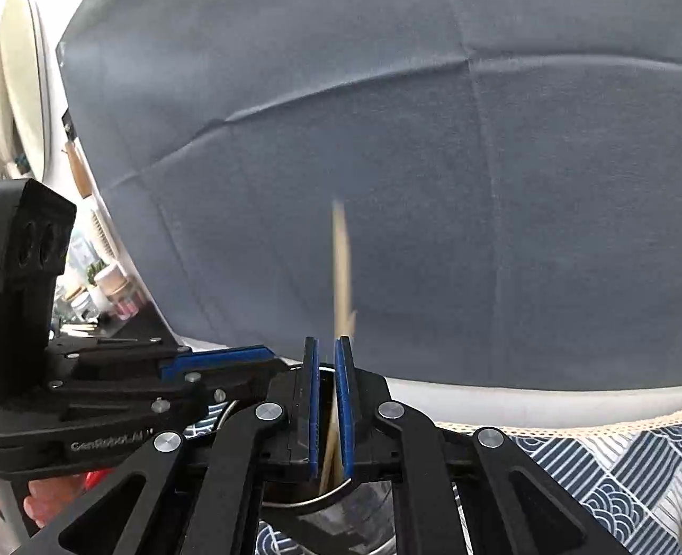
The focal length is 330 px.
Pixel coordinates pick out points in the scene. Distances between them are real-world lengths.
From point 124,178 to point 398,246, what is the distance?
39.2cm

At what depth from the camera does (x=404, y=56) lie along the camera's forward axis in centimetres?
17.1

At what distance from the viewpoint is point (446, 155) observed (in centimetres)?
20.0

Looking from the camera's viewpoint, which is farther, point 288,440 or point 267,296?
point 267,296

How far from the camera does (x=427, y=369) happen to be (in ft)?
1.08

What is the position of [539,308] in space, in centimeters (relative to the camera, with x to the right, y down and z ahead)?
(16.5, 2.6, 23.3)

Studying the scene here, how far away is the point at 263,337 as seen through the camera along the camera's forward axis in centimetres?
43.0

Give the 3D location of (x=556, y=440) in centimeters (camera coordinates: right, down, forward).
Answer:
(21.3, 15.9, 23.6)

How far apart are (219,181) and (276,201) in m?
0.07

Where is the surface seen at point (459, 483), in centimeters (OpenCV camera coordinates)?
(3.0, 5.1, 6.6)

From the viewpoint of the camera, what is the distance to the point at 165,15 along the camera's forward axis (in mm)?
206

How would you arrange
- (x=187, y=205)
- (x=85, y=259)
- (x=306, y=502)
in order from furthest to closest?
(x=85, y=259) > (x=187, y=205) > (x=306, y=502)

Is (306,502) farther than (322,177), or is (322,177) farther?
(322,177)

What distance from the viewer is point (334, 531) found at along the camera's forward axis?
14.3 centimetres

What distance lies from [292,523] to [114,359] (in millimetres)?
121

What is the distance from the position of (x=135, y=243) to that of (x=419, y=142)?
0.47m

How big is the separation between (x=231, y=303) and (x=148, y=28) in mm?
360

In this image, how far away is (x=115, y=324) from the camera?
0.52 meters

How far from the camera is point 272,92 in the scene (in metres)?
0.22

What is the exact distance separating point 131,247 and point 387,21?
51.8 cm

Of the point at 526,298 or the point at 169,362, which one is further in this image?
the point at 526,298

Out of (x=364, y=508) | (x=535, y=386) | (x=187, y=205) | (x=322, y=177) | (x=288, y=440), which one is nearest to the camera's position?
(x=288, y=440)

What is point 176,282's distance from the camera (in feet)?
1.51
